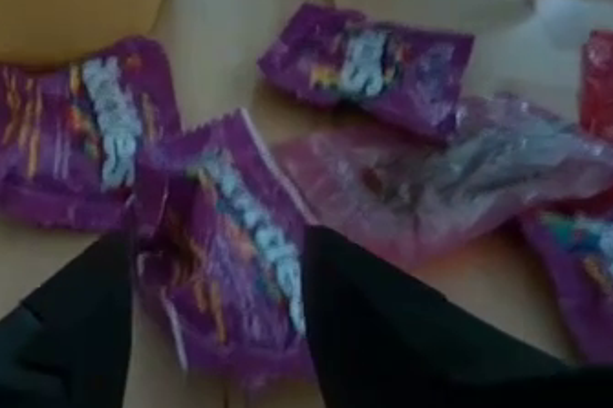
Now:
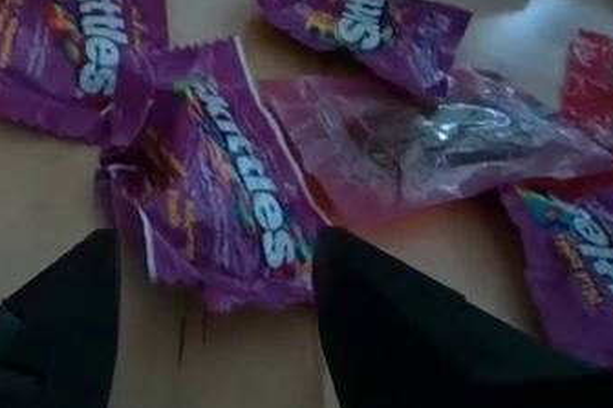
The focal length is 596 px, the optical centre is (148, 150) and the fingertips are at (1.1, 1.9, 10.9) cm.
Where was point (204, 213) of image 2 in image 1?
[228, 292]
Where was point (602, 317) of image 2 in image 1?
out of view
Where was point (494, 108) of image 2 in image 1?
[508, 130]
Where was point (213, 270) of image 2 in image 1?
[244, 347]
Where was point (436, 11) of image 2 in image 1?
[438, 41]
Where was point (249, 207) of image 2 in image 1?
[273, 277]
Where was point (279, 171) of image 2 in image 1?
[299, 233]
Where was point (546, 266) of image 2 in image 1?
[577, 293]
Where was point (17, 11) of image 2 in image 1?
[37, 121]
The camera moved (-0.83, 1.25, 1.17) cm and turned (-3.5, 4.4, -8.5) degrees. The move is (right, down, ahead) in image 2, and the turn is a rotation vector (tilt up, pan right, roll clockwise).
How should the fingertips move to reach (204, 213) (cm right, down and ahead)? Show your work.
In image 1: (228, 292)
Lens distortion: small
Without the rotation = (228, 292) rotated by (3.5, -4.4, 8.5) degrees = (162, 260)
Shift in y = 260 - 213 = 47 px
Pixels from centre = 260 - 150 = 110 px
Depth = (focal length * move down - pixels from centre * move ahead) / shift = (596 * 1.25 - 110 * 1.17) / 47 = (745 - 128.7) / 47 = 616.3 / 47 = 13.1 cm
Right of the camera = (x - centre x) * depth / focal length = (204 - 148) * 13.1 / 596 = 1.2 cm
Down from the camera = (y - centre y) * depth / focal length = (213 - 150) * 13.1 / 596 = 1.4 cm
Offset = (right, down, depth) - fingertips = (1.2, 1.4, 13.1) - (1.1, 1.9, 10.9) = (0.1, -0.5, 2.2) cm
If I closed now, would that point be between the fingertips? no
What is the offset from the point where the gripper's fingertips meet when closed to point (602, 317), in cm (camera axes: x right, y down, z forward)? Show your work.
In image 1: out of view, so can't triangulate
Depth ≈ 13.5 cm
Right of the camera = (x - centre x) * depth / focal length = (602 - 148) * 13.5 / 596 = 10.3 cm
Down from the camera = (y - centre y) * depth / focal length = (317 - 150) * 13.5 / 596 = 3.8 cm
Offset = (right, down, depth) - fingertips = (10.3, 3.8, 13.5) - (1.1, 1.9, 10.9) = (9.2, 1.9, 2.6) cm
If I closed now, would that point be between the fingertips? no
